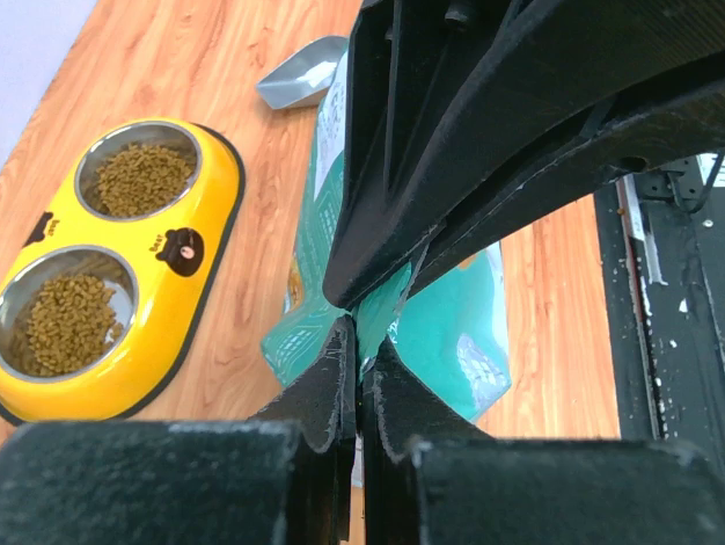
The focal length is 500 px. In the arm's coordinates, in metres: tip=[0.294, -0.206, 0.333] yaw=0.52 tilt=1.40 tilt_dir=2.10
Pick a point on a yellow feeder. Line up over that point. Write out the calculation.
Yellow feeder: pixel (83, 242)
Going straight down, the gripper lands at: (359, 330)
Offset right in the image ≈ -0.300 m
Offset up in the image ≈ 0.206 m
Image right, in the arm's axes = (cos(yaw), sin(yaw)) = (cos(0.52), sin(0.52)) = (0.868, 0.497)
Image up, in the arm's axes = (-sin(yaw), cos(yaw)) = (-0.497, 0.868)
Move = offset right × image right + offset up × image up = -0.300 × (0.868, 0.497) + 0.206 × (-0.497, 0.868) = (-0.363, 0.030) m
Goal = tip + move = (0.294, -0.206) + (-0.363, 0.030) = (-0.069, -0.176) m
Length of the move = √((-0.363)² + 0.030²) = 0.364 m
Lined up already (within 0.02 m)? 0.364 ≥ 0.02, so no
